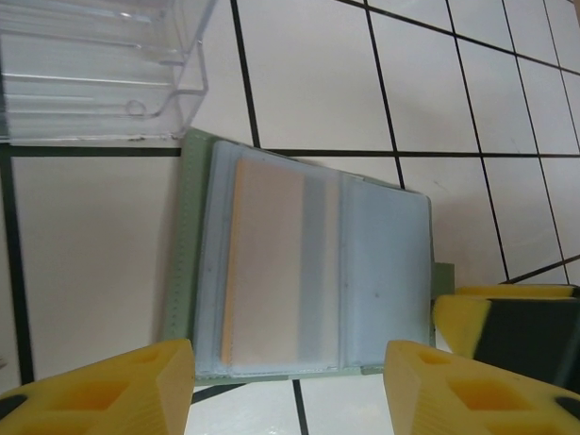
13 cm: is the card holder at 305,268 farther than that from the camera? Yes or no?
yes
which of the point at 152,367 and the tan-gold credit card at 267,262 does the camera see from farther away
the tan-gold credit card at 267,262
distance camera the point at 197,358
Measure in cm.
14.3 cm
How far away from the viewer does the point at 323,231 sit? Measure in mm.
185 mm
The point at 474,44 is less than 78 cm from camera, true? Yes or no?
yes
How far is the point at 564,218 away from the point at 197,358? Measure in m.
0.367 m
